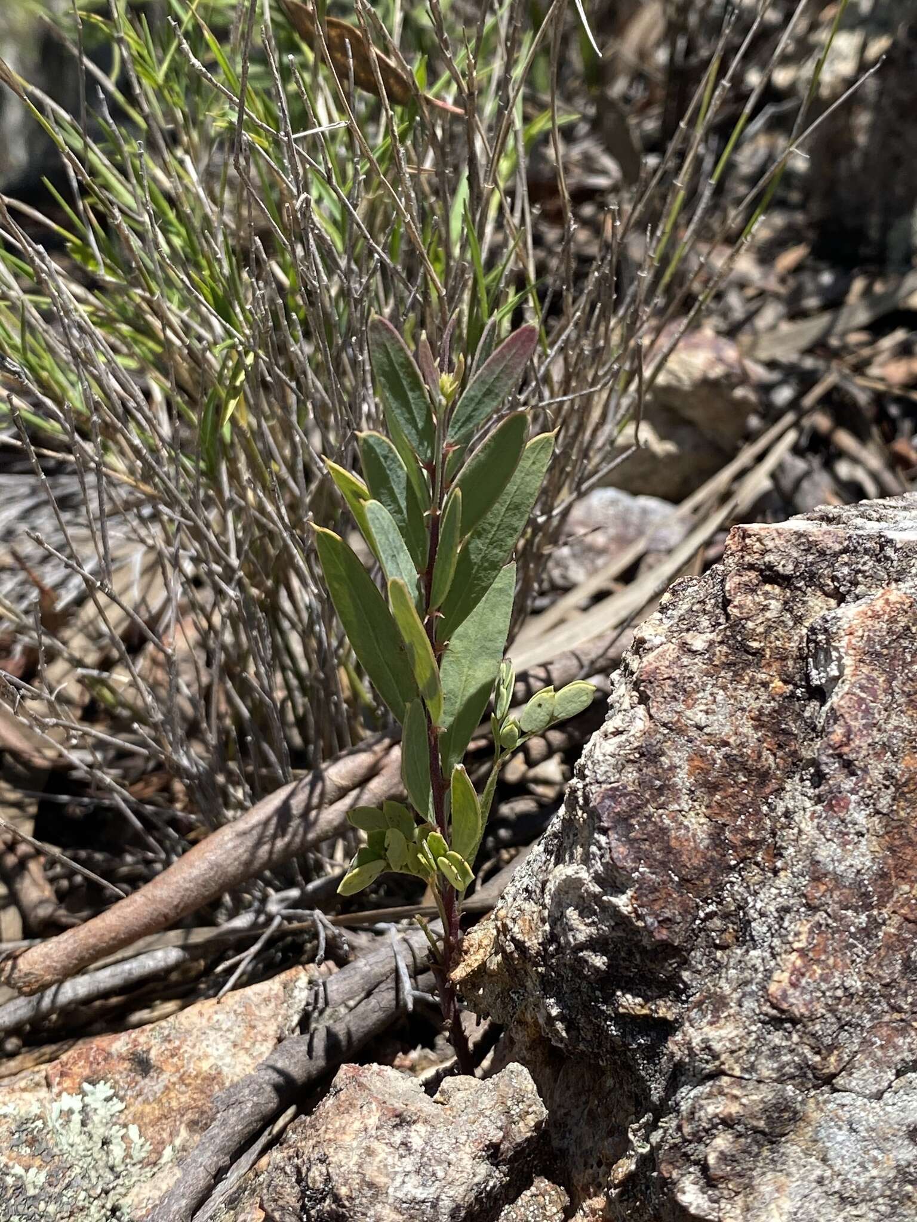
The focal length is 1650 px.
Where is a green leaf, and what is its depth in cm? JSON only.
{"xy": [474, 666], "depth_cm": 34.9}
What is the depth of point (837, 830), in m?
0.304
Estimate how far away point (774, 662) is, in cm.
32.7
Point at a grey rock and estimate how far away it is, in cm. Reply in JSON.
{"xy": [610, 531], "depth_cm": 59.1}
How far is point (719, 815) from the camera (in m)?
0.316
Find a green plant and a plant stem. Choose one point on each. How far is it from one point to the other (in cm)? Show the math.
Green plant: at (438, 604), depth ≈ 33.3 cm
Plant stem: at (438, 782), depth ≈ 35.2 cm
Offset across the image ≈ 3.8 cm
Depth offset = 35.2 − 33.3 = 1.9 cm
Total distance = √(offset across the image² + depth offset²) = √(3.8² + 1.9²) = 4.2 cm
